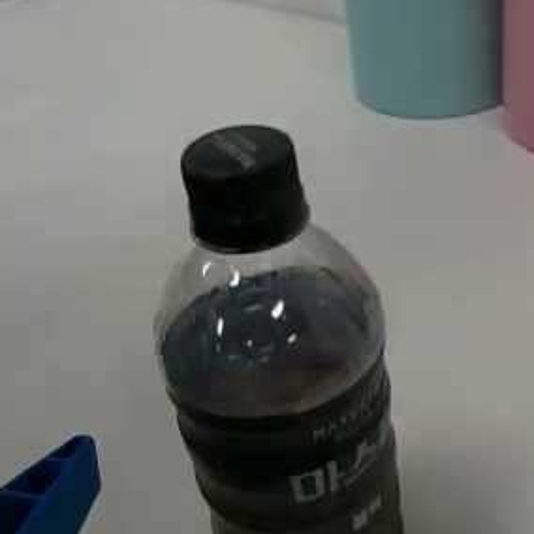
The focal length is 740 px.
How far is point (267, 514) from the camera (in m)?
0.227
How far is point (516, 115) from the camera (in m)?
0.575
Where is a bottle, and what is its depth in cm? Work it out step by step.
Position in the image: (288, 388)
Endpoints: (168, 391), (387, 370)
Apparent span = sqrt((387 - 168)**2 + (391 - 370)**2) = 220 px
Actual span ~ 6.5 cm
Depth = focal length * actual span / apparent span = 740 * 6.5 / 220 = 21.9 cm
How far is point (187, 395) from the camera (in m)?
0.205
